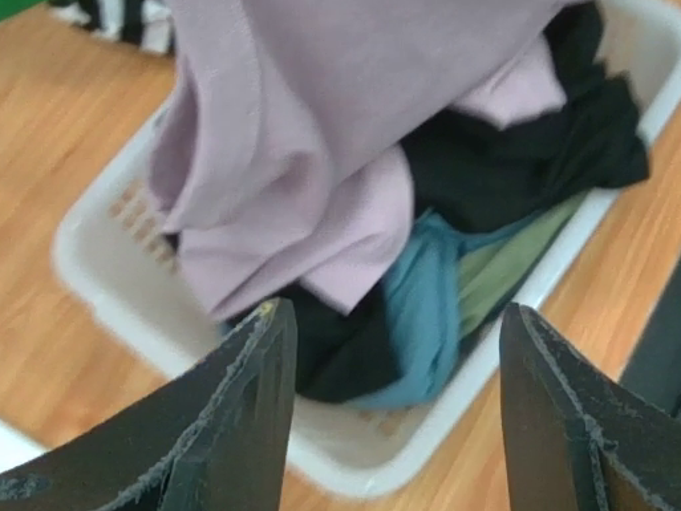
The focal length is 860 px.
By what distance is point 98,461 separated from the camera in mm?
82

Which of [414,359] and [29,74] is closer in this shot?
[414,359]

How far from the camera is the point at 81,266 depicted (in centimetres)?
51.5

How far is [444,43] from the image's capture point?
0.36 meters

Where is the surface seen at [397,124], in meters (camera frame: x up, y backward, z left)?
(0.061, -0.396, -0.027)

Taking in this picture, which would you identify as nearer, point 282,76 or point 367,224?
point 282,76

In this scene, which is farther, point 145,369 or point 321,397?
point 145,369

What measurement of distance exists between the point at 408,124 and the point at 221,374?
0.31m

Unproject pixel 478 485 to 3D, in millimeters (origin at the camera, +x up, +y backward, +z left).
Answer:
(-137, -518, -83)

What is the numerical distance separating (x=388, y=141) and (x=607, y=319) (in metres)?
0.22

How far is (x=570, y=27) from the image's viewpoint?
489 mm

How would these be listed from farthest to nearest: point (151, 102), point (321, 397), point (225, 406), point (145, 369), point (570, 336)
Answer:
1. point (151, 102)
2. point (145, 369)
3. point (570, 336)
4. point (321, 397)
5. point (225, 406)

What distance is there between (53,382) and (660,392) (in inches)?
15.81

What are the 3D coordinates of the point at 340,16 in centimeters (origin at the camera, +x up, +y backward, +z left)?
(8.9, -31.7, 0.0)

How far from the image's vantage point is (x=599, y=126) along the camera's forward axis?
459 mm

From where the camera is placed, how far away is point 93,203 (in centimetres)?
53.3

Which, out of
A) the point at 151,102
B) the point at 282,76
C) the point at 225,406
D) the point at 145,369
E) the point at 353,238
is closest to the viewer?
the point at 225,406

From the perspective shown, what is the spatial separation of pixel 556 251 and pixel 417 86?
0.436 feet

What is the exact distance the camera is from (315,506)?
534 mm

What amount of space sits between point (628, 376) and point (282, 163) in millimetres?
291

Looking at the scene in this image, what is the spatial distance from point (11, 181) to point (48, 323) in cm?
13.2

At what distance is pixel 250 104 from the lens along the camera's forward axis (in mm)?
307

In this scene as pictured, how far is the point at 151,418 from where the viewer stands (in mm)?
95
